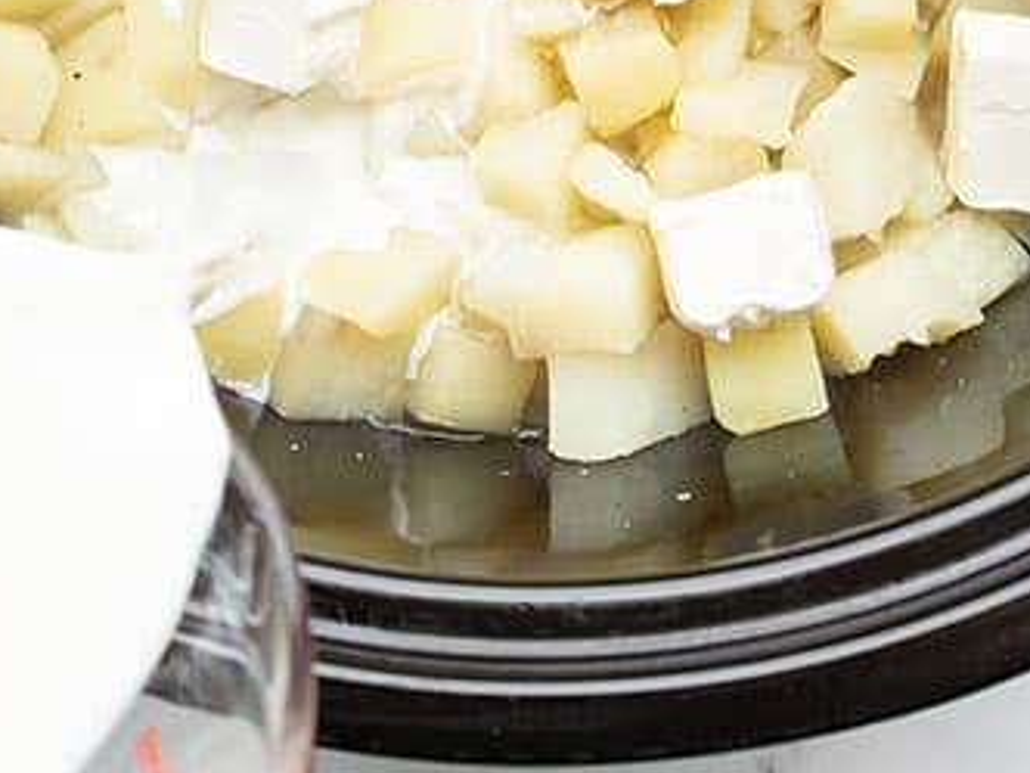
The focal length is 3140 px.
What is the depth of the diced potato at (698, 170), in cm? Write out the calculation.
Edges: (648, 180), (762, 148)
True size ≈ 2.0 cm
Size in the image = √((762 − 648)² + (180 − 148)²) = 118 px
Depth = focal length × true size ÷ size in the image = 3140 × 2.0 ÷ 118 = 53.2 cm
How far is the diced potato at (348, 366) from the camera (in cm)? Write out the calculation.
Edges: (273, 366), (409, 366)
True size ≈ 2.3 cm
Size in the image = 409 − 273 = 136 px
Depth = focal length × true size ÷ size in the image = 3140 × 2.3 ÷ 136 = 53.1 cm
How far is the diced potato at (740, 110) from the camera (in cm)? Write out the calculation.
Edges: (673, 105), (800, 105)
True size ≈ 2.2 cm
Size in the image = 800 − 673 = 127 px
Depth = focal length × true size ÷ size in the image = 3140 × 2.2 ÷ 127 = 54.4 cm
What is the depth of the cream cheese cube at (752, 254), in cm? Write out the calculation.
Edges: (660, 278), (829, 231)
True size ≈ 2.9 cm
Size in the image = √((829 − 660)² + (278 − 231)²) = 175 px
Depth = focal length × true size ÷ size in the image = 3140 × 2.9 ÷ 175 = 52.0 cm
